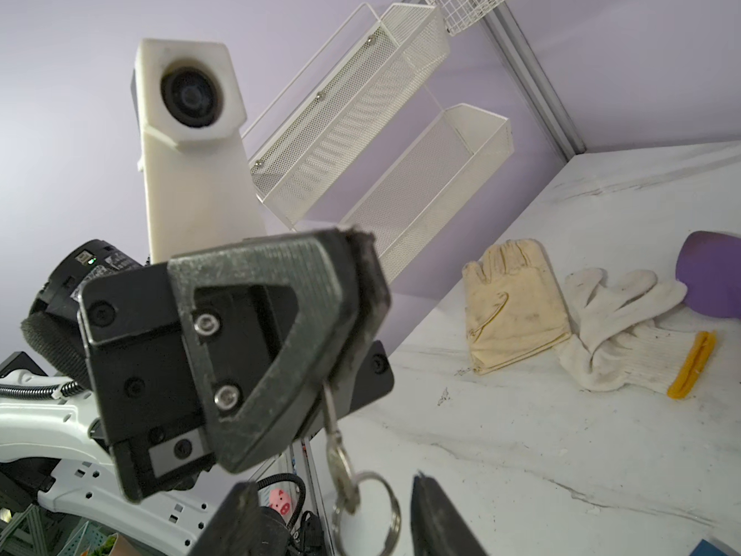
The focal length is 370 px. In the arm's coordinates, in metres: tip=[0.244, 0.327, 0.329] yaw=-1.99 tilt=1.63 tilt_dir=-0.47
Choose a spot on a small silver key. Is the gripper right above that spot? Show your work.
Small silver key: at (332, 422)
Spot straight below the gripper: below the image
Gap right in the image ~ 0.013 m
Gap up in the image ~ 0.005 m
Image right, in the arm's axes = (cos(yaw), sin(yaw)) = (cos(-1.99), sin(-1.99)) = (-0.407, -0.913)
Image up, in the arm's axes = (-sin(yaw), cos(yaw)) = (0.913, -0.407)
Move = gap right * image right + gap up * image up = 0.013 * (-0.407, -0.913) + 0.005 * (0.913, -0.407) = (-0.001, -0.014) m
Goal = tip + move = (0.244, 0.327) + (-0.001, -0.014) = (0.243, 0.313) m
Length of the move = sqrt((-0.001)**2 + (-0.014)**2) = 0.014 m
Lined up (within 0.02 m)? 0.014 < 0.02, so yes
